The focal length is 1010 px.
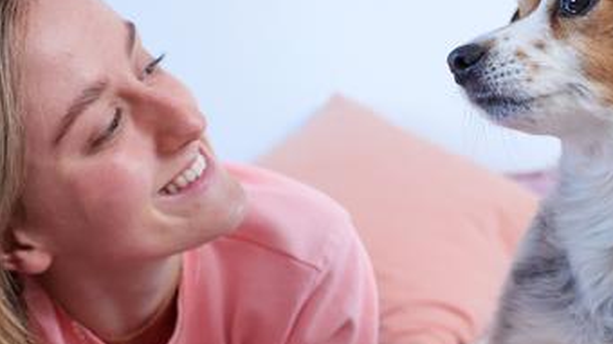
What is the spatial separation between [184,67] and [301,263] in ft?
5.11

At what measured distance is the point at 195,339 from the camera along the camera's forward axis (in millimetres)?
1563

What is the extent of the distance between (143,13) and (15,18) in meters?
1.69

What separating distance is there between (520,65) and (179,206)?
1.59 feet

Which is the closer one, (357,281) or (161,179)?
(161,179)

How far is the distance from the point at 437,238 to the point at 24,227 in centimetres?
145

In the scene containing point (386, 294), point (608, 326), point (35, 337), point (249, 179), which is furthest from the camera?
point (386, 294)

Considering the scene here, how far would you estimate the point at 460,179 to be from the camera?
2815mm

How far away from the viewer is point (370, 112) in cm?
299

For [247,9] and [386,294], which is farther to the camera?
[247,9]

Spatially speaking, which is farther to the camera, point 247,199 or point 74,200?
point 247,199

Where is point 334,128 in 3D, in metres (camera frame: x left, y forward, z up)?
(-0.08, 2.91, 0.13)

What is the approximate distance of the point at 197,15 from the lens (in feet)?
9.79

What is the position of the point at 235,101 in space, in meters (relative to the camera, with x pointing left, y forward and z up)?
(0.21, 3.05, 0.21)

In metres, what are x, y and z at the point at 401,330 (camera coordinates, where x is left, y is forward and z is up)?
(-0.23, 2.45, -0.38)

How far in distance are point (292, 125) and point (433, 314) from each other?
896mm

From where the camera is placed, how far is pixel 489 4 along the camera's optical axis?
3102 mm

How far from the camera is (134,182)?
1.27 metres

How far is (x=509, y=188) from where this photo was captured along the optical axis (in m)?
2.85

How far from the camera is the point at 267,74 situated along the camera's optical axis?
3.07 metres

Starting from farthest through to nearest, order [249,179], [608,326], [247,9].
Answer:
[247,9]
[249,179]
[608,326]

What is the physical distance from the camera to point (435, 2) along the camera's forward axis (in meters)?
3.11

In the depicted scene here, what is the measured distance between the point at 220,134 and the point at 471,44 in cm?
197
